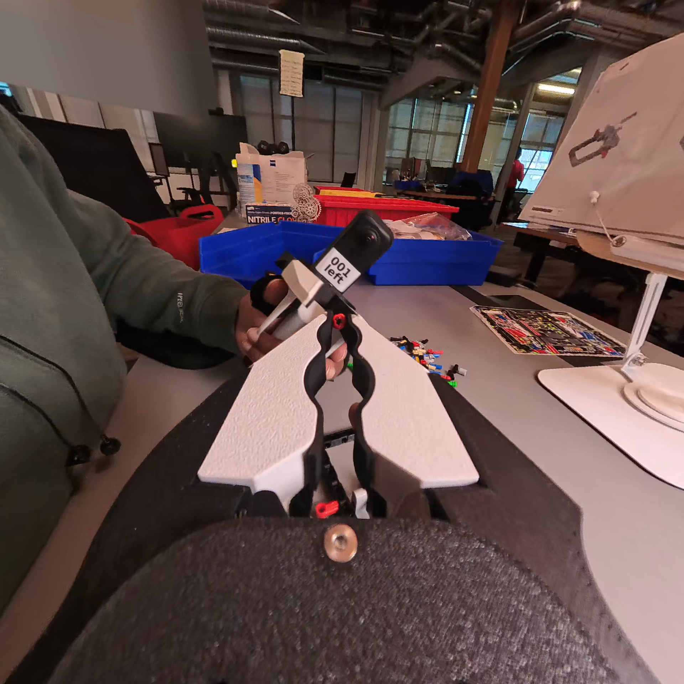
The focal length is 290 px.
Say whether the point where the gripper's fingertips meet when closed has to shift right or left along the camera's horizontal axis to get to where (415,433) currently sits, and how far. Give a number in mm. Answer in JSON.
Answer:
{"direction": "right", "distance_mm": 19}

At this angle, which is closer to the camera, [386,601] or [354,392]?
[386,601]

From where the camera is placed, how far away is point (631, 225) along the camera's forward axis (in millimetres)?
298

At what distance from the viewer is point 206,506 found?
0.191 feet

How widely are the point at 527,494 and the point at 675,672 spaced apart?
0.667 feet

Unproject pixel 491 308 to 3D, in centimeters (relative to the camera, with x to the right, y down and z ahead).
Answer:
(28.7, -6.5, 55.1)

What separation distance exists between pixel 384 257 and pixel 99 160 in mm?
1075

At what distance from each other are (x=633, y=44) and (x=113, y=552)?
5.765 meters

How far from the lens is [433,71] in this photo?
4.716 meters

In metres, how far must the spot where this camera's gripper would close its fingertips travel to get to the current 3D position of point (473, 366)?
0.286

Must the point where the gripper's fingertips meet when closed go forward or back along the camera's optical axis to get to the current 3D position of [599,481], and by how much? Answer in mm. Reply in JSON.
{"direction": "forward", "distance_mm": 85}

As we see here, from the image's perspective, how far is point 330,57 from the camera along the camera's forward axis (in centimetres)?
490.7

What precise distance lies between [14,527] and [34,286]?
157 millimetres

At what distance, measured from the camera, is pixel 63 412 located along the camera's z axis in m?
0.201

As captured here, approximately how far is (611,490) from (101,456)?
41.0 centimetres

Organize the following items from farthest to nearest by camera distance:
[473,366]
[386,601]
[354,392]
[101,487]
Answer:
1. [473,366]
2. [354,392]
3. [101,487]
4. [386,601]

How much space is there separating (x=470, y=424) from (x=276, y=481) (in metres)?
0.051

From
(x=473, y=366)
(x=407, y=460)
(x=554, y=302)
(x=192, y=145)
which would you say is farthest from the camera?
(x=192, y=145)

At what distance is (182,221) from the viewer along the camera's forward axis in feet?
3.616

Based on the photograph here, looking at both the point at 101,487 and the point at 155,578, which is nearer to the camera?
the point at 155,578

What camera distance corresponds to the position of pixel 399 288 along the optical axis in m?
0.629

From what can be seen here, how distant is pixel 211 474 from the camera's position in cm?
6.4

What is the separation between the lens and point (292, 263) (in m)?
0.196

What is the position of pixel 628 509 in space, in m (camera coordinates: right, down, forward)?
(0.217, 0.127, 0.217)

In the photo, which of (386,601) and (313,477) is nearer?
(386,601)

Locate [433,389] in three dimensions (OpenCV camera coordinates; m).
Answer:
(0.028, 0.015, 0.087)

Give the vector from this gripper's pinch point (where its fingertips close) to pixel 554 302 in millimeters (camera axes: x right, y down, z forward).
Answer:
(454, -70, 459)
